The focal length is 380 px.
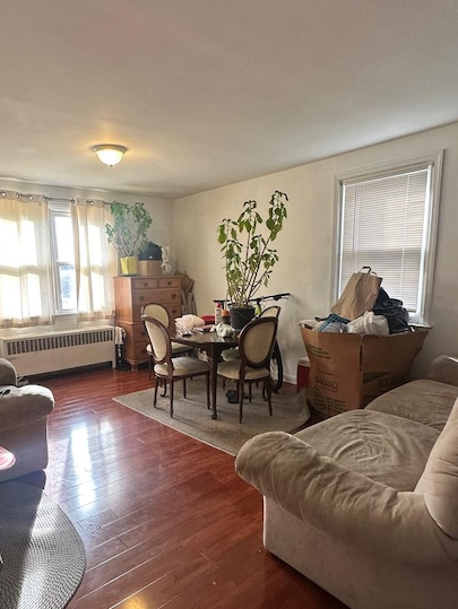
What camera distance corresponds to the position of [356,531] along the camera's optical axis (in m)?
1.20

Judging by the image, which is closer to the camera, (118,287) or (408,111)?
(408,111)

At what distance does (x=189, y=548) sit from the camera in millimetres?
1716

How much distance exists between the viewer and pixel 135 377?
4710mm

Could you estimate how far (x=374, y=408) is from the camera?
2.58 metres

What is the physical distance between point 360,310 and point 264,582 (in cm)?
236

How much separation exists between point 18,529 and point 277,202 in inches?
153

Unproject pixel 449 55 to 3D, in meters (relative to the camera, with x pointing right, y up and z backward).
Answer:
(1.12, 1.26, -2.21)

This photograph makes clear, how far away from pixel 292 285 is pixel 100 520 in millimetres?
3247

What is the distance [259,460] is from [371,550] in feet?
1.55

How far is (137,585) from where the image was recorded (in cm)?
148

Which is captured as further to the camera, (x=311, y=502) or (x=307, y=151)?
(x=307, y=151)

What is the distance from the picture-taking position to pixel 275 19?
180 centimetres

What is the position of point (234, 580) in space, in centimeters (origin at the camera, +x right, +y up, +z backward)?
(2, -120, -154)

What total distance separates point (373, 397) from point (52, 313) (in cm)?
380

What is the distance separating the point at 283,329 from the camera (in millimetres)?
4617

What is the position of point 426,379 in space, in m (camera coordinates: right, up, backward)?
(1.57, -0.63, -3.15)

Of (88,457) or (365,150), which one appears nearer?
(88,457)

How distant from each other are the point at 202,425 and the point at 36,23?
2765mm

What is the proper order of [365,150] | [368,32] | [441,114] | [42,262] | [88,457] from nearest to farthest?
[368,32], [88,457], [441,114], [365,150], [42,262]

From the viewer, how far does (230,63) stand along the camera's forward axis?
7.05 feet

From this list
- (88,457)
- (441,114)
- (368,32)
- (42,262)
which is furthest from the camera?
(42,262)

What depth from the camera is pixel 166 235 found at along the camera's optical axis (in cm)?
590
